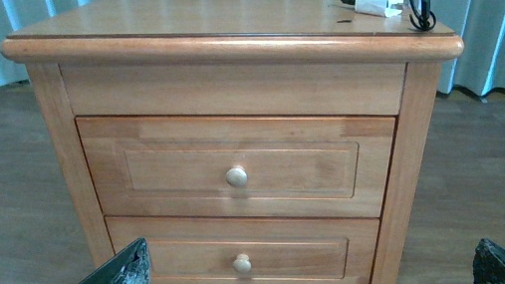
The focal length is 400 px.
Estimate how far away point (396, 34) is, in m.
0.40
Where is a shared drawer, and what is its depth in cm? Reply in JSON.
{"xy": [358, 89], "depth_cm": 43.4}
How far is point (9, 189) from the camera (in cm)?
104.0
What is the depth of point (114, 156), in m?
0.49
